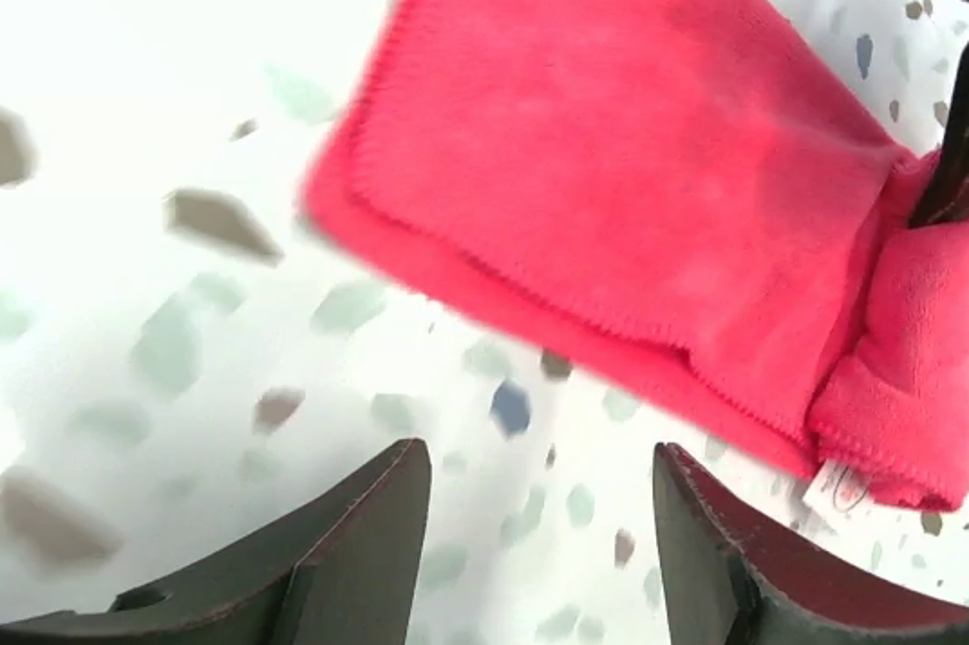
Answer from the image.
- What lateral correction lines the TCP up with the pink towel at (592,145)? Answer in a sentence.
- That's 1.4 cm right.
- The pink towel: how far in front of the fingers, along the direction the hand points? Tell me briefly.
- About 11.5 cm, forward only.
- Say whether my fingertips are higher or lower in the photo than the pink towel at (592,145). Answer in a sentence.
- The fingertips are lower in the photo.
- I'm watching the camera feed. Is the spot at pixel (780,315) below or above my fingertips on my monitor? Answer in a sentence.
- In the photo, the spot at pixel (780,315) is above the fingertips.
